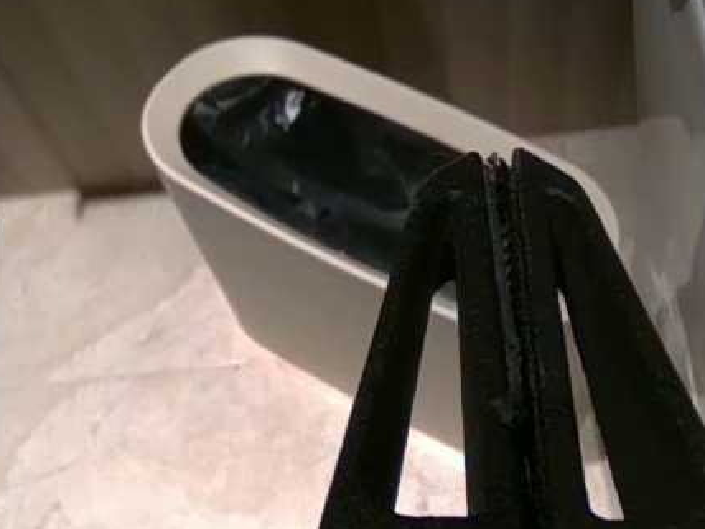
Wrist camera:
Question: Could you estimate how far point [659, 68] is from the camera in inches?
Answer: 26.2 inches

Question: Which is nearer in depth, point [407, 155] or point [598, 142]?
Answer: point [407, 155]

Question: Is it point [303, 503] or point [396, 89] that's farther from the camera?
Answer: point [303, 503]

Question: Checking: how far is point [407, 155] from point [396, 89] in inches?
Answer: 2.0 inches

Question: how far away is point [267, 78] from the camera in this shot
Give it in inches.
Answer: 29.8 inches

